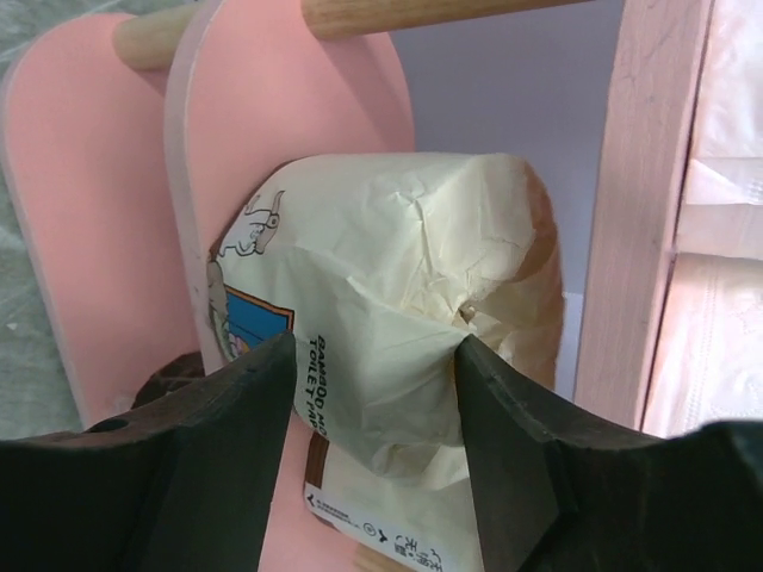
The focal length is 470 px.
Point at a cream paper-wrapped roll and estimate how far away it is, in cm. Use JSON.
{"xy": [383, 256], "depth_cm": 13.0}
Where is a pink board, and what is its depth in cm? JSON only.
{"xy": [84, 154], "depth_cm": 30.0}
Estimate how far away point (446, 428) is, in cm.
13.7
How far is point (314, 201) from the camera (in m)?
0.157
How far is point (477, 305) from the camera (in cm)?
15.1
